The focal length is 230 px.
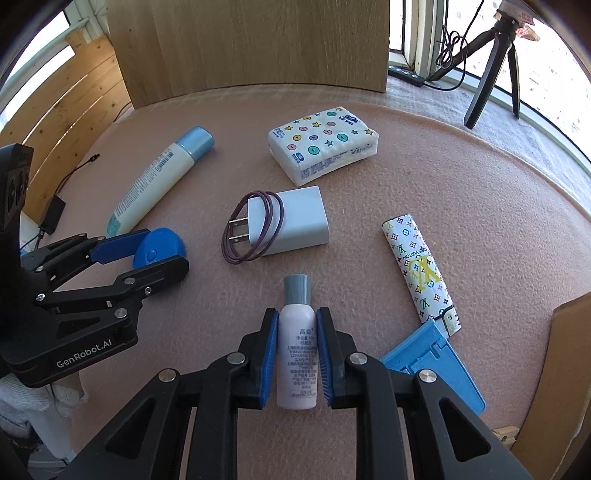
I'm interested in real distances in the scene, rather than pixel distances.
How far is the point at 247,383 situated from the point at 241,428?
0.072 meters

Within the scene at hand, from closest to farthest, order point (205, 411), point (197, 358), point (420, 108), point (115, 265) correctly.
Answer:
point (205, 411) < point (197, 358) < point (115, 265) < point (420, 108)

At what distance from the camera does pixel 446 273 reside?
0.407 feet

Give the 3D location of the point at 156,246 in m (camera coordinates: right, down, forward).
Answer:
(-0.106, -0.007, 0.148)

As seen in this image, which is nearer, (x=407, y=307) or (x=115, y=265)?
(x=407, y=307)

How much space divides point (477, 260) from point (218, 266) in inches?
7.20

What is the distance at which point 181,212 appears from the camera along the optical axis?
7.00 inches

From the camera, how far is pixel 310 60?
21.4 centimetres

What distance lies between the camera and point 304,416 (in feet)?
0.343

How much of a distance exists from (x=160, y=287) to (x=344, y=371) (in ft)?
0.383

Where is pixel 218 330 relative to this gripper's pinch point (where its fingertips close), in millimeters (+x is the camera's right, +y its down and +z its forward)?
(-51, 11, 3)

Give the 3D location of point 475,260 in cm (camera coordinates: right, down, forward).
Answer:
(12.5, 0.3, 12.3)

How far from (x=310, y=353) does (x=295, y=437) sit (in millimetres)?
56

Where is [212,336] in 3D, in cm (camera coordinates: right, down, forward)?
(-5.3, 5.1, 13.1)

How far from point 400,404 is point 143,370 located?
167 millimetres

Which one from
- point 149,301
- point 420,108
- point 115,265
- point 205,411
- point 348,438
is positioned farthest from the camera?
point 420,108

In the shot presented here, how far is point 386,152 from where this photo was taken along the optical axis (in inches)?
6.76

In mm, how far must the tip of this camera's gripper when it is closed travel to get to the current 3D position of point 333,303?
22

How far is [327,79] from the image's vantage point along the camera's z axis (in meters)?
0.232

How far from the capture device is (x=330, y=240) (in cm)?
14.6

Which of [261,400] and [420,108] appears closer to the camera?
[261,400]

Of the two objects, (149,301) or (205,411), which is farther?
(149,301)

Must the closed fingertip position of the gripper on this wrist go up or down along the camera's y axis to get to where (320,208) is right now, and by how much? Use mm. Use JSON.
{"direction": "up", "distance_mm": 64}

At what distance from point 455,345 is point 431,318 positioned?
0.032 metres

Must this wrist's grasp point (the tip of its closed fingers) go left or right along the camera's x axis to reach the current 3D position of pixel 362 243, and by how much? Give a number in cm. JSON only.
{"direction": "right", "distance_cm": 4.1}

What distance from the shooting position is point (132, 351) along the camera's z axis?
0.435 ft

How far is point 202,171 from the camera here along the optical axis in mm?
195
